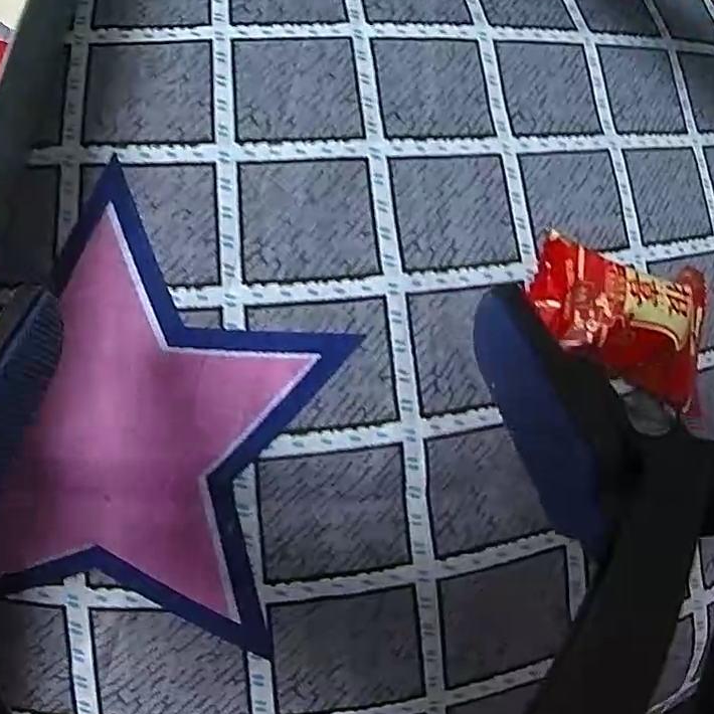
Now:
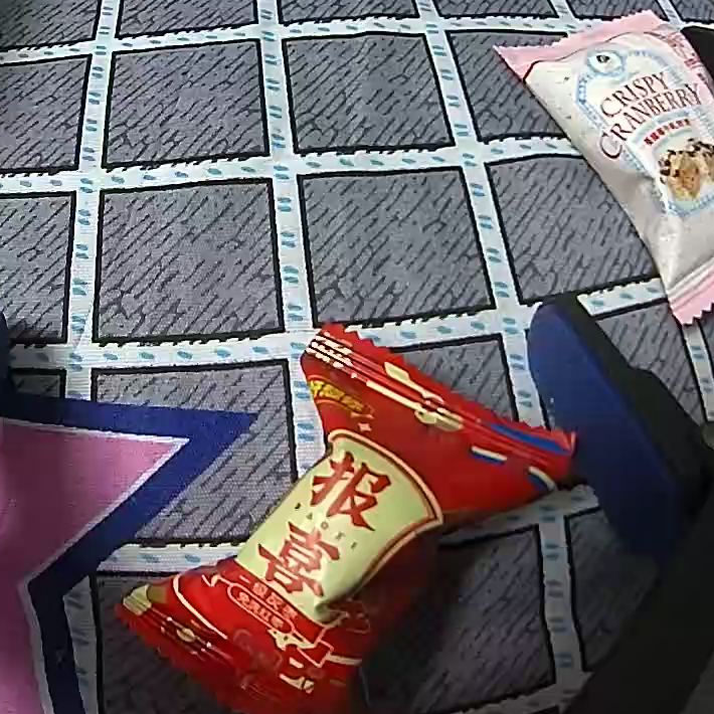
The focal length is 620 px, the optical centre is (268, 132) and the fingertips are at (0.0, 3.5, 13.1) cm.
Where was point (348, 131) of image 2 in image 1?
[422, 122]
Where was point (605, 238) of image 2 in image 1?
[594, 216]
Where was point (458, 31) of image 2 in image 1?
[502, 41]
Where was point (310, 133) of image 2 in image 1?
[394, 121]
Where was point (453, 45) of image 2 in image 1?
[497, 53]
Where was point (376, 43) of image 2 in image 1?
[441, 47]
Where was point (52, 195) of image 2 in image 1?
[196, 165]
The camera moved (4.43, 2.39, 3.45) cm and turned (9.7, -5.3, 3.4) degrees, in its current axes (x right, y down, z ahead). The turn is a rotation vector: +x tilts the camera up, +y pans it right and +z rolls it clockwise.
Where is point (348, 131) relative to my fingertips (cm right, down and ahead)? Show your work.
In image 1: (422, 122)
Lens distortion: small
Corrected for the turn = (422, 122) rotated by (-9.7, 5.3, -3.4) degrees = (489, 218)
Parallax in x = 489 - 348 = 141 px
Pixels from centre = 489 - 268 = 221 px
Depth = (focal length * move right - pixels from centre * move ahead) / parallax = (620 * 4.43 - 221 * 3.45) / 141 = (2746.6 - 762.45) / 141 = 1984.15 / 141 = 14.1 cm
Right of the camera = (x - centre x) * depth / focal length = (348 - 268) * 14.1 / 620 = 1.8 cm
Down from the camera = (y - centre y) * depth / focal length = (131 - 132) * 14.1 / 620 = 0.0 cm
Offset = (right, down, depth) - fingertips = (1.8, 0.0, 14.1) - (0.0, 3.5, 13.1) = (1.8, -3.5, 1.0) cm
Between the fingers? no
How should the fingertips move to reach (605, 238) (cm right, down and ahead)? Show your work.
In image 1: (594, 216)
Lens distortion: too large to triangulate
Estimated depth ~ 12.1 cm
Right of the camera ~ 7.5 cm
Down from the camera ~ 2.4 cm
Offset = (right, down, depth) - fingertips = (7.5, 2.4, 12.1) - (0.0, 3.5, 13.1) = (7.5, -1.1, -1.0) cm
Between the fingers? no
